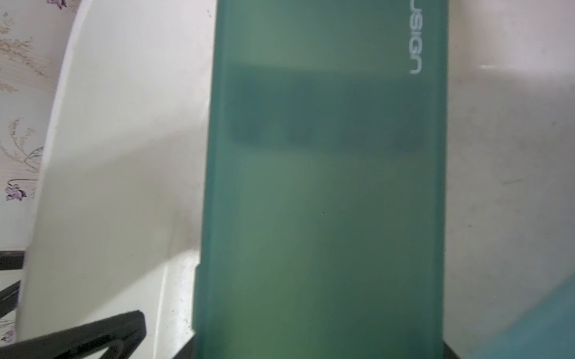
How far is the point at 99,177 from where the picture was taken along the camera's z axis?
156 mm

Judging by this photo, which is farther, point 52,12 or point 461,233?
point 52,12

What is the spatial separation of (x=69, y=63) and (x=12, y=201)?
14.11 inches

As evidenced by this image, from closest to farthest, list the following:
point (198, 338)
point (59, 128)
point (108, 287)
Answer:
point (198, 338) → point (59, 128) → point (108, 287)

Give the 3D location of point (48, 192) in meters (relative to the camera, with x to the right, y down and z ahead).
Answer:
(-0.115, 0.006, 0.139)

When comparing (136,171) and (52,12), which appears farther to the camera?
(52,12)

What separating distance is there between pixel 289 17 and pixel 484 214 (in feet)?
0.290

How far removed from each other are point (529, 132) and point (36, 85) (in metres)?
0.490

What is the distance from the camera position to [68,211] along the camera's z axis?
146 millimetres

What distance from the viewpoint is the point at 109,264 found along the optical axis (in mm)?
168

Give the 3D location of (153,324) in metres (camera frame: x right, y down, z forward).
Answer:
(-0.095, 0.097, 0.195)

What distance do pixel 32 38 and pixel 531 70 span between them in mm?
483

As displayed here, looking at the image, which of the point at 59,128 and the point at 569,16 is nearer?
the point at 569,16

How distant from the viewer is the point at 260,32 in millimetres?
82

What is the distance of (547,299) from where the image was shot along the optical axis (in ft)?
0.262

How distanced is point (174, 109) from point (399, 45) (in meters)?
0.142

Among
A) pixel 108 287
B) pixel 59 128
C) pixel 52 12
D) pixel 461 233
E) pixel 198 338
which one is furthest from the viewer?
pixel 52 12

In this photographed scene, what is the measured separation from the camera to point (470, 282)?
0.092m

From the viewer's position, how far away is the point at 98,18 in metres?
0.135

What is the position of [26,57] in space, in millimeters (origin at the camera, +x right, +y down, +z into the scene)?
(-312, -136, 351)

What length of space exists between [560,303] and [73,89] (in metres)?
0.214

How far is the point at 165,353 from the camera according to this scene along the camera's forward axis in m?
0.187

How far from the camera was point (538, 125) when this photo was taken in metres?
0.079
